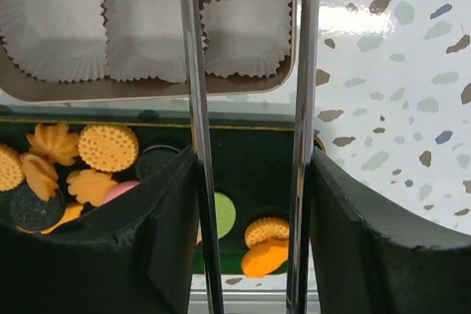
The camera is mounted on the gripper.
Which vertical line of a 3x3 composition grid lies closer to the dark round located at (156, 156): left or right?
left
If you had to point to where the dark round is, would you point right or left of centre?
left
